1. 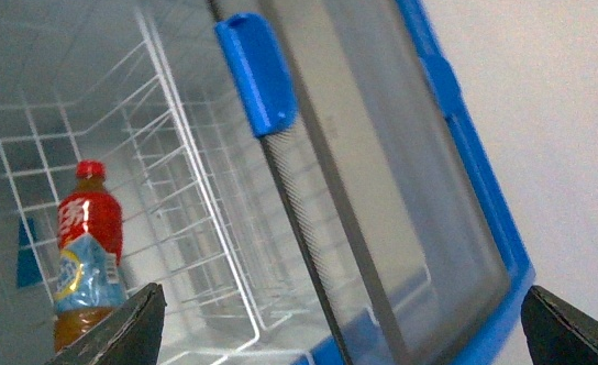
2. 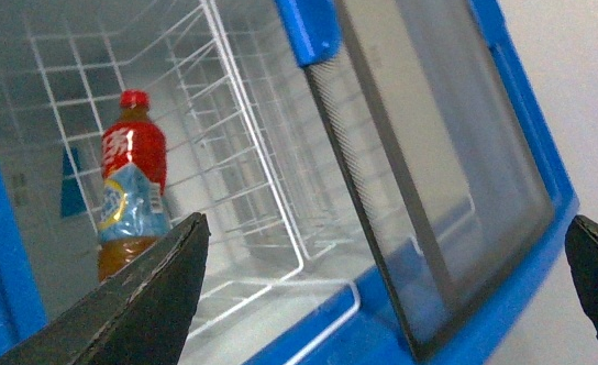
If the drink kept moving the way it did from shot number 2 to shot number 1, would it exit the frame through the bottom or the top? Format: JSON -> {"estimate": "the bottom"}
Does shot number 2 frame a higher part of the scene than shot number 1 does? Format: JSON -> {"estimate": "no"}
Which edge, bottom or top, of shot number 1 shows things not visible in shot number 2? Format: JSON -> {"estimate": "top"}
